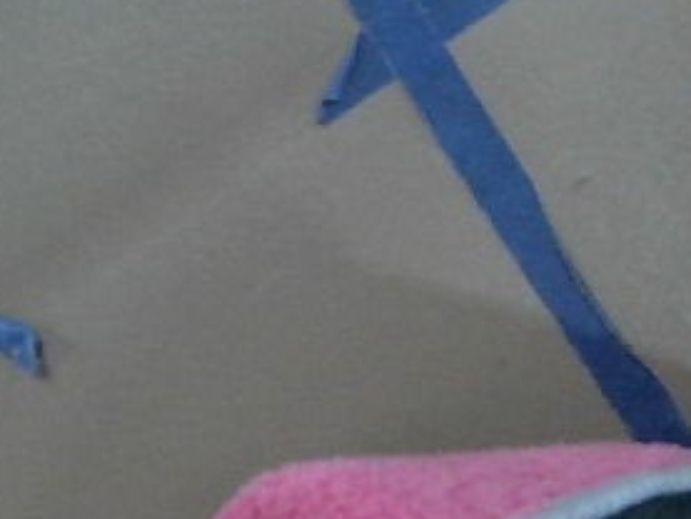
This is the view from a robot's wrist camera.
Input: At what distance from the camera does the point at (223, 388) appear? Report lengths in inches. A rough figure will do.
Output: About 9 inches.
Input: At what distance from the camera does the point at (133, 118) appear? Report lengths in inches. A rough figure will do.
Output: About 8 inches.
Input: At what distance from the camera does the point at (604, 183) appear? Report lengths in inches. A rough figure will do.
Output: About 9 inches.
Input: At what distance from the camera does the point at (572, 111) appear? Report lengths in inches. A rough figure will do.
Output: About 8 inches.
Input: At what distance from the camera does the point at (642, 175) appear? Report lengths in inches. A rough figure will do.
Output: About 9 inches.
